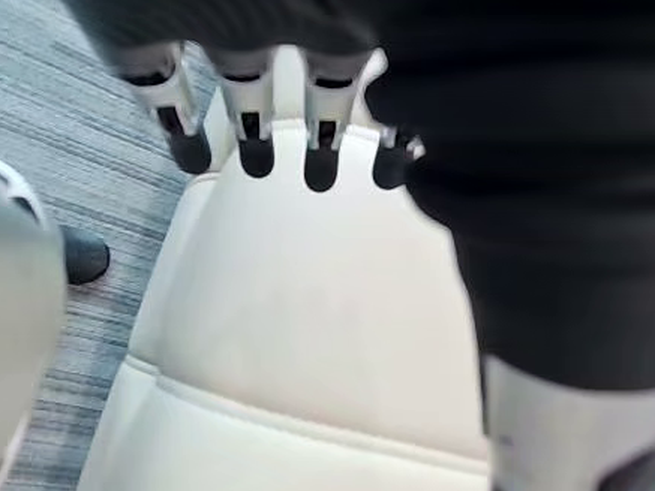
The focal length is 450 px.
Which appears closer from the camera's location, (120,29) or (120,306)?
(120,29)

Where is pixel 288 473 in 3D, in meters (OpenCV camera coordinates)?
(-0.019, 0.110, 0.219)

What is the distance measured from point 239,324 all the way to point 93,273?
1.099 feet

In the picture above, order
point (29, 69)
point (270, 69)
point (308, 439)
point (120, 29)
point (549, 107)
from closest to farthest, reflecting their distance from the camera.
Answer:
point (549, 107), point (120, 29), point (270, 69), point (308, 439), point (29, 69)

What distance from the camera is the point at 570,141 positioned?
4.6cm

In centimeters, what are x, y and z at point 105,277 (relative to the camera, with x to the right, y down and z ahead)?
(-26.0, 3.8, 51.8)

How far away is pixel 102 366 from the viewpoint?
1.655 feet

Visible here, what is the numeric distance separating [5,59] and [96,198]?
0.600 feet

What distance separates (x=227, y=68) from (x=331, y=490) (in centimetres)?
19.4

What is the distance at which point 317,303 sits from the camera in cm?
24.4

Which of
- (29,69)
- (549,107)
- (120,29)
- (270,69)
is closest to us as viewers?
(549,107)

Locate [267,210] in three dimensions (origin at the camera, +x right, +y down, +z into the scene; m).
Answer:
(-0.036, -0.021, 0.271)

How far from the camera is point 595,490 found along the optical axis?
0.206 ft

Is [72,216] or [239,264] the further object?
[72,216]

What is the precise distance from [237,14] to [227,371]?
20.7 cm

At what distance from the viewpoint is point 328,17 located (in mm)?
64

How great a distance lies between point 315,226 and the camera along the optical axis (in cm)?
25.7

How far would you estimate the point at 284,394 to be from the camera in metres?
0.232

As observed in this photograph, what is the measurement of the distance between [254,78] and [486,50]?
0.346ft

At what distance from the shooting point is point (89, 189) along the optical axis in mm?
522

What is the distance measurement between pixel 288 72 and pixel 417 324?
0.195 metres

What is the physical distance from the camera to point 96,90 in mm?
542

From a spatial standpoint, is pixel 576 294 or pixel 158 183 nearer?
pixel 576 294
